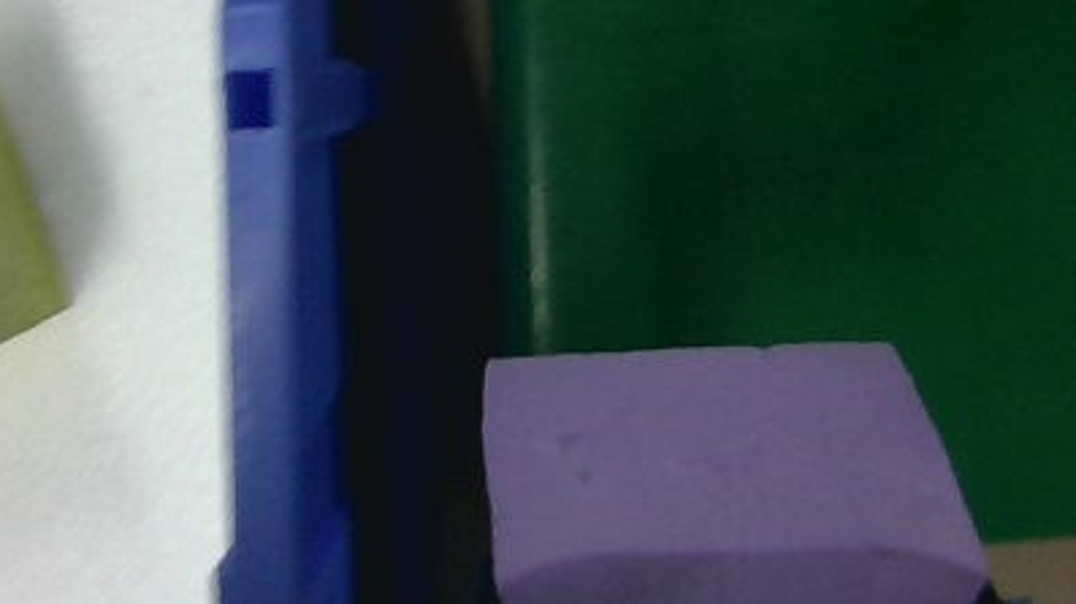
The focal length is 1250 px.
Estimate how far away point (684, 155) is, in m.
0.271
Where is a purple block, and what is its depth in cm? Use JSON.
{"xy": [738, 551], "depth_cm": 14.4}
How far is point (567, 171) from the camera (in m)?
0.270
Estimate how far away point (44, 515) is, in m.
0.301
